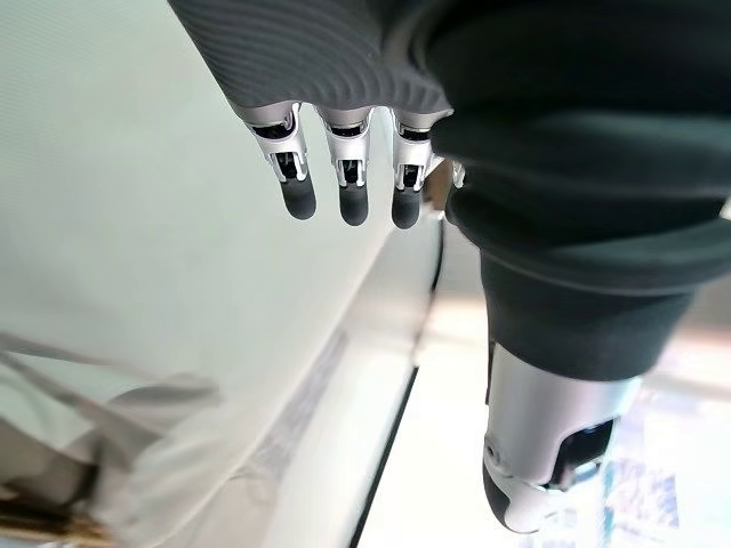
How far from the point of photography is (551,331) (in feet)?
0.19

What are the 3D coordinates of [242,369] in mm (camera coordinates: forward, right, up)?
(407, -156, -89)

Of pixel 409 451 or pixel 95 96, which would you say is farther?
pixel 409 451

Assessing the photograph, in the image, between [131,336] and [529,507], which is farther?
[131,336]

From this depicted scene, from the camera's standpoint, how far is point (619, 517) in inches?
65.10

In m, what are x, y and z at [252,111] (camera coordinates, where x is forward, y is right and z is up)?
(0.099, -0.035, 0.050)

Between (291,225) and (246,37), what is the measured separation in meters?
0.35

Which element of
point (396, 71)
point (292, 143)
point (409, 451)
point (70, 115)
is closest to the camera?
point (396, 71)

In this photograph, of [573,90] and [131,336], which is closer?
[573,90]

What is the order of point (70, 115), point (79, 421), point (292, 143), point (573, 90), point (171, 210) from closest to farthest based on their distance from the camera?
point (573, 90) → point (292, 143) → point (70, 115) → point (171, 210) → point (79, 421)

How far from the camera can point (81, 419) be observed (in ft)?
1.28

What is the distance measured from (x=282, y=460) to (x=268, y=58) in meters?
1.34

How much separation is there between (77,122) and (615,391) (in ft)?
1.04

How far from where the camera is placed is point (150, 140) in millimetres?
266

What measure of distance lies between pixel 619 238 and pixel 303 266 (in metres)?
0.42

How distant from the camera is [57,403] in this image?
0.37 metres

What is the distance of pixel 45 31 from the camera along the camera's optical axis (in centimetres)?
20.3

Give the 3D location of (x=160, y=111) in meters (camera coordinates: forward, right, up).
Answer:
(0.266, -0.164, 0.136)

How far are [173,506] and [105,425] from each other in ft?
0.64

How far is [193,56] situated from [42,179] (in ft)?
0.47

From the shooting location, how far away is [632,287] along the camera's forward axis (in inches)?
1.98

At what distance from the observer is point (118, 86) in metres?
0.24

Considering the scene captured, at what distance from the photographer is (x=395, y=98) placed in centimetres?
8.2
